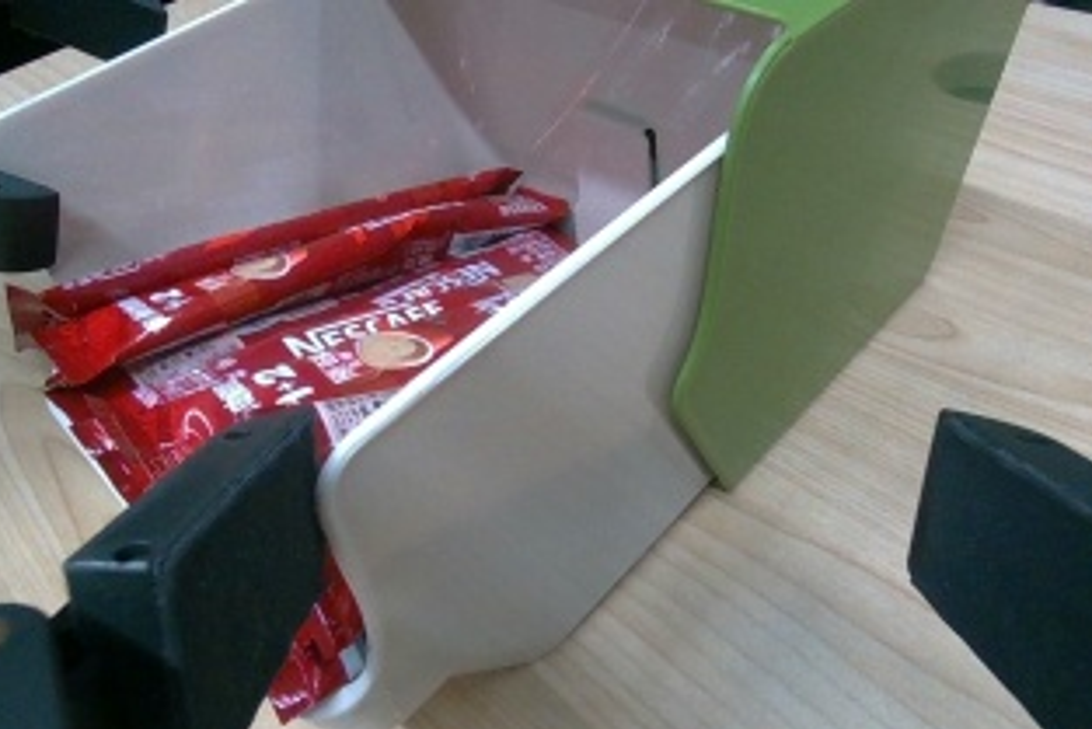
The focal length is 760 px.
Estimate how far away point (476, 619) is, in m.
0.148
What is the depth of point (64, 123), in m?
0.168
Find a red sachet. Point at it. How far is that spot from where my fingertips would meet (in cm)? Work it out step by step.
Where the fingertips would meet: at (603, 462), depth ≈ 11.2 cm
Red sachet: at (162, 319), depth ≈ 17.4 cm
Ahead = object depth − fingertip depth = 17.4 − 11.2 = 6.2 cm
Right of the fingertips ≈ -9.7 cm
Down from the fingertips ≈ -2.9 cm
Distance = √(ahead² + right² + down²) = √(6.2² + (-9.7)² + (-2.9)²) = 11.9 cm
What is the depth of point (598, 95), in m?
0.183
